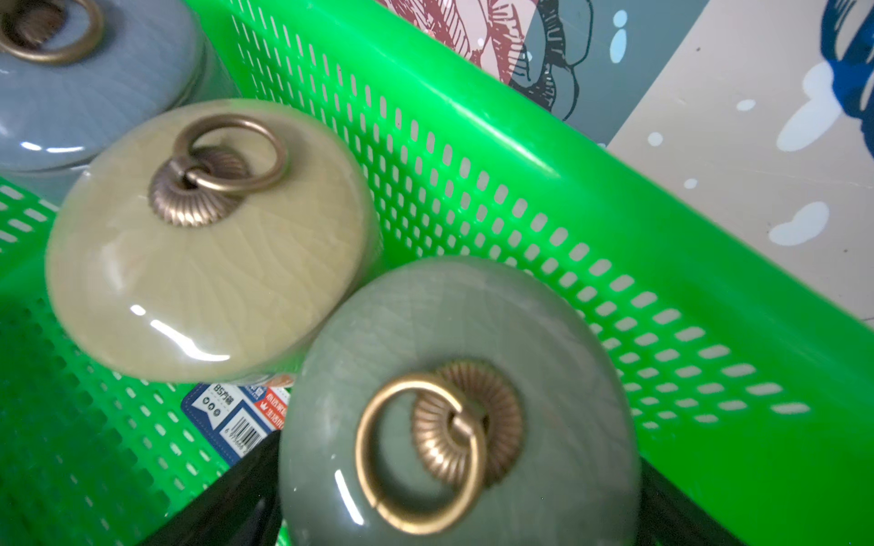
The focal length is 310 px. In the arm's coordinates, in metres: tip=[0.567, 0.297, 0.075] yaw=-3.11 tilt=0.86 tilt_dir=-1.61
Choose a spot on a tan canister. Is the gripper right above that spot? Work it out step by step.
Tan canister: pixel (204, 264)
Going straight down, the gripper lands at: (439, 444)
Error right in the image: about -0.059 m
Error up in the image: about 0.039 m
Image right, in the arm's axes = (cos(yaw), sin(yaw)) = (cos(-3.11), sin(-3.11)) = (-1.000, -0.032)
Image up, in the arm's axes = (-sin(yaw), cos(yaw)) = (0.032, -1.000)
Move = error right * image right + error up * image up = -0.059 * (-1.000, -0.032) + 0.039 * (0.032, -1.000) = (0.060, -0.037) m
Goal = tip + move = (0.567, 0.297) + (0.060, -0.037) = (0.627, 0.260) m
Length of the move = sqrt(0.060^2 + (-0.037)^2) = 0.070 m
Lined up (within 0.02 m)? 0.070 >= 0.02, so no
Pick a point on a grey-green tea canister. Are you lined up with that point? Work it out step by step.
Grey-green tea canister: pixel (449, 339)
Going straight down, the gripper lands at: (439, 444)
Error right in the image: about -0.001 m
Error up in the image: about 0.023 m
Image right, in the arm's axes = (cos(yaw), sin(yaw)) = (cos(-3.11), sin(-3.11)) = (-1.000, -0.032)
Image up, in the arm's axes = (-sin(yaw), cos(yaw)) = (0.032, -1.000)
Move = error right * image right + error up * image up = -0.001 * (-1.000, -0.032) + 0.023 * (0.032, -1.000) = (0.002, -0.023) m
Goal = tip + move = (0.567, 0.297) + (0.002, -0.023) = (0.569, 0.274) m
Length of the move = sqrt(0.002^2 + (-0.023)^2) = 0.023 m
Lined up (within 0.02 m)? 0.023 >= 0.02, so no
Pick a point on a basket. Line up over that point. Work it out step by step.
Basket: pixel (661, 226)
Going straight down, the gripper lands at: (439, 444)
Error right in the image: about 0.055 m
Error up in the image: about 0.052 m
Image right, in the arm's axes = (cos(yaw), sin(yaw)) = (cos(-3.11), sin(-3.11)) = (-1.000, -0.032)
Image up, in the arm's axes = (-sin(yaw), cos(yaw)) = (0.032, -1.000)
Move = error right * image right + error up * image up = 0.055 * (-1.000, -0.032) + 0.052 * (0.032, -1.000) = (-0.053, -0.054) m
Goal = tip + move = (0.567, 0.297) + (-0.053, -0.054) = (0.514, 0.243) m
Length of the move = sqrt((-0.053)^2 + (-0.054)^2) = 0.076 m
Already lined up (within 0.02 m)? 0.076 >= 0.02, so no
